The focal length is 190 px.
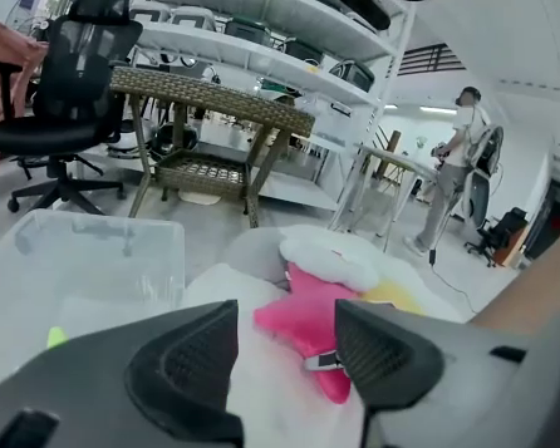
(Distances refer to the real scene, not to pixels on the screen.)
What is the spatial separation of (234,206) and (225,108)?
37.29 inches

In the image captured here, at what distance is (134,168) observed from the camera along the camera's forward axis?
1.052 metres

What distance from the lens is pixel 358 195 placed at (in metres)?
2.033

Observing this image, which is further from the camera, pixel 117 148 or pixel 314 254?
pixel 117 148

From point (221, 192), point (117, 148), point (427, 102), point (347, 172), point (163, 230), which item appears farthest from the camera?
point (427, 102)

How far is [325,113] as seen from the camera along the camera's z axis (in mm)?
1245

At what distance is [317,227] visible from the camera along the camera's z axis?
858 millimetres

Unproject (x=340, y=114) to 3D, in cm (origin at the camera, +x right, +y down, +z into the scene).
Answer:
(45.4, -81.8, 124.4)

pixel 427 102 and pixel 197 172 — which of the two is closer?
pixel 197 172

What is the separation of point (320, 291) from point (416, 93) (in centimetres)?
626.8

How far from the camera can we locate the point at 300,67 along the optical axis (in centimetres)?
92.9

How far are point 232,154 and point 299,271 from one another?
1.559 meters

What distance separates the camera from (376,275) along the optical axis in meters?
0.495

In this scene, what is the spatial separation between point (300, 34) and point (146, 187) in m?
1.718

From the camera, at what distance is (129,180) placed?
1.185m

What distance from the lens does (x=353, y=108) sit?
1417 millimetres

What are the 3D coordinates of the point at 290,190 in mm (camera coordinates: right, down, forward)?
(88, -282, 1554)

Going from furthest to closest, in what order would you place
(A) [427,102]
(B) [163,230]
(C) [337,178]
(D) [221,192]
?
(A) [427,102] > (C) [337,178] > (D) [221,192] > (B) [163,230]

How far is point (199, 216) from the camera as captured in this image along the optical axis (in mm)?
1113

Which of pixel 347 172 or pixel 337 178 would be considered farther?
pixel 337 178

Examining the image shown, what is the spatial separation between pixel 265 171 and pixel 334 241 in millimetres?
401

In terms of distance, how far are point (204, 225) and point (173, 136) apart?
0.525 meters

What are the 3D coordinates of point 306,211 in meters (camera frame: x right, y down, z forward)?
(0.246, -0.114, 1.710)
